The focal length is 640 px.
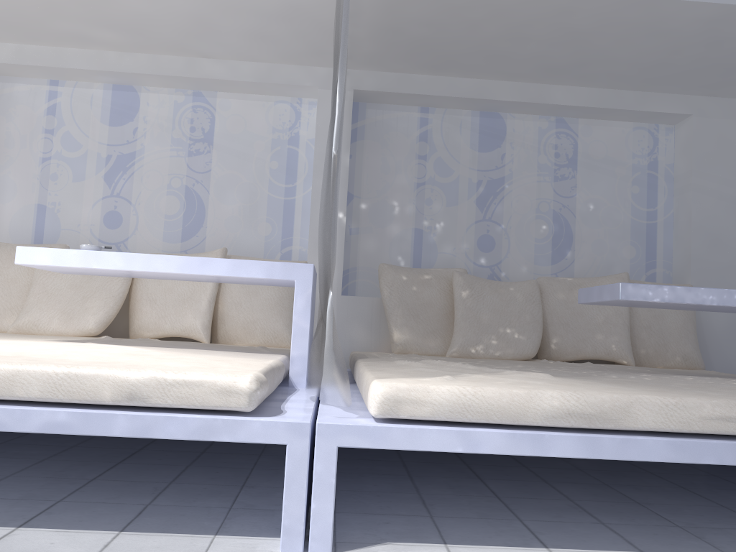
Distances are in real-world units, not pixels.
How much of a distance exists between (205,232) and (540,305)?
1952 mm

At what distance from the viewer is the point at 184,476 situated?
2131 millimetres

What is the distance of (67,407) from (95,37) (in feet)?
8.51

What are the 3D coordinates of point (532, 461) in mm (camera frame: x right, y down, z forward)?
(707, 793, 2731)

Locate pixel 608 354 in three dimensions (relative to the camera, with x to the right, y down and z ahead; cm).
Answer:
(127, 41, 336)

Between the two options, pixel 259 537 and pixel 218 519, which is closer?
pixel 259 537

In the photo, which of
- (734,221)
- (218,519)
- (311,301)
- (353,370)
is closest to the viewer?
(218,519)

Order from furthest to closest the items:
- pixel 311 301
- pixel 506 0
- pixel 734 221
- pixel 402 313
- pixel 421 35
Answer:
pixel 734 221 → pixel 402 313 → pixel 421 35 → pixel 506 0 → pixel 311 301

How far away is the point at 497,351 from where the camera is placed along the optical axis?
3.28 meters

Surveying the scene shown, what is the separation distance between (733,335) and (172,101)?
11.6ft

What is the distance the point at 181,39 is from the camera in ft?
11.1

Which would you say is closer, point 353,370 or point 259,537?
point 259,537

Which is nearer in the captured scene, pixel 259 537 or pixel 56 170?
pixel 259 537

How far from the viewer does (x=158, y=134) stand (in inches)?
148

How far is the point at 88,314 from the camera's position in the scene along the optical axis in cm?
319

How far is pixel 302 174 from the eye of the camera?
3.80 metres

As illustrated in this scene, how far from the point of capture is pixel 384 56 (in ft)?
11.3

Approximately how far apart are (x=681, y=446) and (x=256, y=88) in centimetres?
300

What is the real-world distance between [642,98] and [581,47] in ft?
2.45

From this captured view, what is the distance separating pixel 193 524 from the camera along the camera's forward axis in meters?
1.64

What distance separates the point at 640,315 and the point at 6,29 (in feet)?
12.3

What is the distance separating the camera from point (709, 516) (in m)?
1.99

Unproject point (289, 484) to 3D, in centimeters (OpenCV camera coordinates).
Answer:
(-18, 48, 148)
